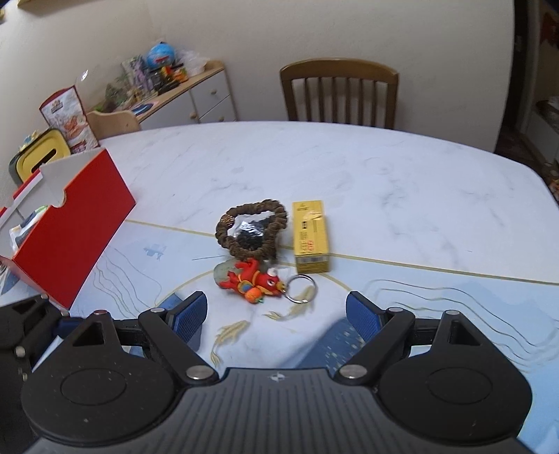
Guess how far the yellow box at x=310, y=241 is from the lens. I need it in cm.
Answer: Around 23.3 centimetres
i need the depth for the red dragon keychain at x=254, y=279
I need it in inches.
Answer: Around 8.9 inches
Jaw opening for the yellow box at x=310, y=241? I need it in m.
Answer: Around 0.032 metres
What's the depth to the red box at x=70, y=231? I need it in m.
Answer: Around 0.255 metres
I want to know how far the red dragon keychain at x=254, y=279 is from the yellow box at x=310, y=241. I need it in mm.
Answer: Around 60 millimetres
